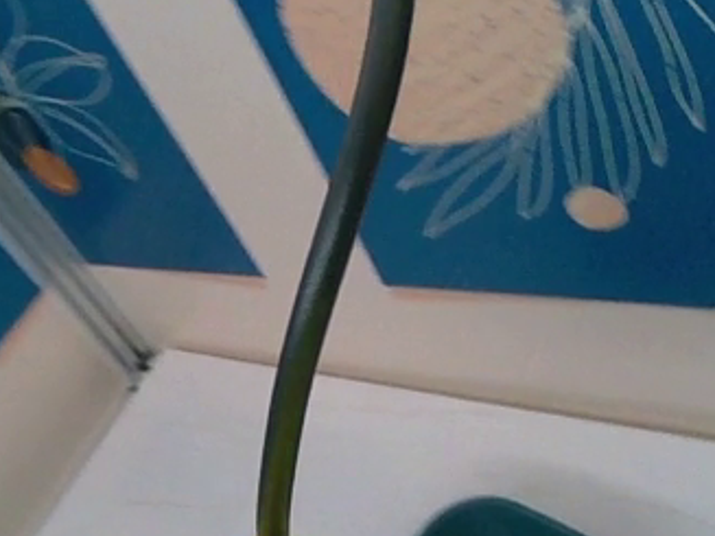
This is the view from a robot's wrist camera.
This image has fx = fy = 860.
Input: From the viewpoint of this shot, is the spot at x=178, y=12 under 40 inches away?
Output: yes
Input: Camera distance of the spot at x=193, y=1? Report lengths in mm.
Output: The camera is 552 millimeters from the spot at x=193, y=1.
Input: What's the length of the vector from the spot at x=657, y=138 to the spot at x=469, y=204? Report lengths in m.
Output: Around 0.137 meters.
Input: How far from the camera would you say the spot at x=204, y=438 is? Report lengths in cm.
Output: Depth: 83.9 centimeters.
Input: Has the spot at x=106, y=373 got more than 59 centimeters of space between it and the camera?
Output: yes
